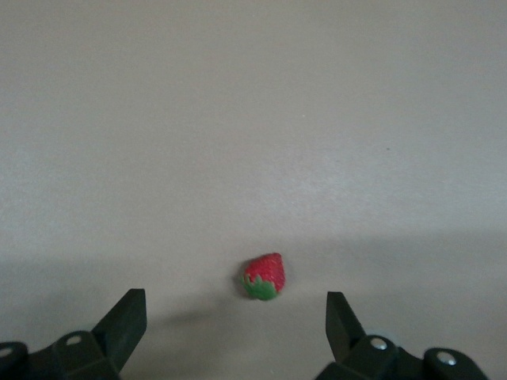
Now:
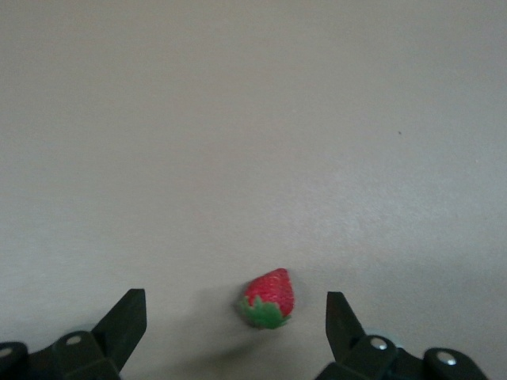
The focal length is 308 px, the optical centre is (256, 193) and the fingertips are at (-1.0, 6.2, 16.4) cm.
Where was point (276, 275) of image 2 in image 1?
[273, 258]
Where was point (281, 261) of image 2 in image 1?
[277, 244]
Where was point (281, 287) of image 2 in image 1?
[277, 269]
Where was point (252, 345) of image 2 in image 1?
[249, 314]
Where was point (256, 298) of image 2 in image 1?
[255, 276]
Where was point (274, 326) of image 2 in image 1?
[269, 299]
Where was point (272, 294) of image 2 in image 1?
[270, 275]
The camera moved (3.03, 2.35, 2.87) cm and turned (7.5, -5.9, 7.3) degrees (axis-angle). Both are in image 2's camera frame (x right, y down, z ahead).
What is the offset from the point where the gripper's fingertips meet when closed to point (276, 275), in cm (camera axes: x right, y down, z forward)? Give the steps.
Same point in image 1: (273, 258)
Lens distortion: small
Corrected for the turn = (273, 258) rotated by (-7.5, 5.9, -7.3) degrees = (318, 298)
Shift in x = 318 - 276 = 42 px
Pixels from centre = 318 - 256 = 62 px
Depth = (focal length * move right - pixels from centre * move ahead) / shift = (308 * 3.03 - 62 * 2.87) / 42 = (933.24 - 177.94) / 42 = 755.3 / 42 = 18.0 cm
Right of the camera = (x - centre x) * depth / focal length = (276 - 256) * 18.0 / 308 = 1.2 cm
Down from the camera = (y - centre y) * depth / focal length = (275 - 193) * 18.0 / 308 = 4.8 cm
From the fingertips = (right, down, depth) - fingertips = (1.2, 4.8, 18.0) - (-1.0, 6.2, 16.4) = (2.2, -1.4, 1.6) cm
Would the fingertips close on that exact spot? no
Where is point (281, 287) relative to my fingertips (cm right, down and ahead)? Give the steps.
Same point in image 1: (277, 269)
Lens distortion: small
Corrected for the turn = (277, 269) rotated by (-7.5, 5.9, -7.3) degrees = (324, 309)
Shift in x = 324 - 281 = 43 px
Pixels from centre = 324 - 256 = 68 px
Depth = (focal length * move right - pixels from centre * move ahead) / shift = (308 * 3.03 - 68 * 2.87) / 43 = (933.24 - 195.16) / 43 = 738.08 / 43 = 17.2 cm
Right of the camera = (x - centre x) * depth / focal length = (281 - 256) * 17.2 / 308 = 1.4 cm
Down from the camera = (y - centre y) * depth / focal length = (287 - 193) * 17.2 / 308 = 5.2 cm
From the fingertips = (right, down, depth) - fingertips = (1.4, 5.2, 17.2) - (-1.0, 6.2, 16.4) = (2.4, -1.0, 0.8) cm
Would the fingertips close on that exact spot? maybe
